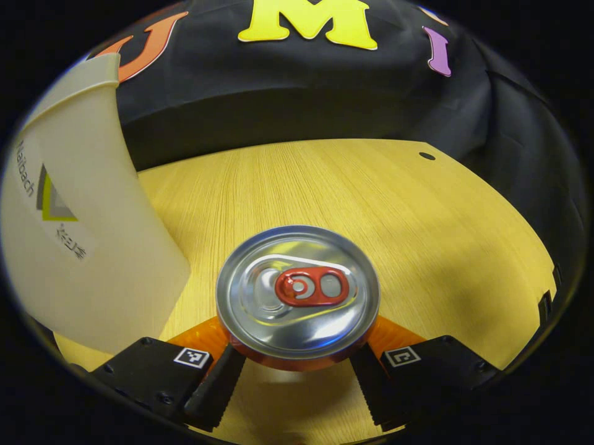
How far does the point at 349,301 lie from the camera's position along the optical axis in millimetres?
81

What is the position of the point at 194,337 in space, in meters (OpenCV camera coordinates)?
(-0.059, 0.074, 0.084)

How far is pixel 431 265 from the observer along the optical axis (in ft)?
0.621

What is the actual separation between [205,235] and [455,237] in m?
0.353

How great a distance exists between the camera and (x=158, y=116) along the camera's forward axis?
12.36 inches

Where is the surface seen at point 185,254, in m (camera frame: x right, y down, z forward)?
(-0.136, 0.044, 0.211)

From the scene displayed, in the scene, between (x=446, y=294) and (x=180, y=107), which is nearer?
(x=446, y=294)

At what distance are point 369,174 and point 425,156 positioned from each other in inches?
10.75

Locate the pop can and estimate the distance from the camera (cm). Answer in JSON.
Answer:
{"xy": [297, 290], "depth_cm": 8.3}

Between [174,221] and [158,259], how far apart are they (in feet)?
0.387

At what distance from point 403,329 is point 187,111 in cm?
54.4

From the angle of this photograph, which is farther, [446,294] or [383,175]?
[383,175]

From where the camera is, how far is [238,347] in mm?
75

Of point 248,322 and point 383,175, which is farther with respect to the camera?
point 383,175

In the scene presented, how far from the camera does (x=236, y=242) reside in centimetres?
22.6

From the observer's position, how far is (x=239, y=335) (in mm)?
73

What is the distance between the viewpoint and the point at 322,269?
0.088 meters

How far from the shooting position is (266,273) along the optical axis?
8.9cm

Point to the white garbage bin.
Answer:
[92, 247]
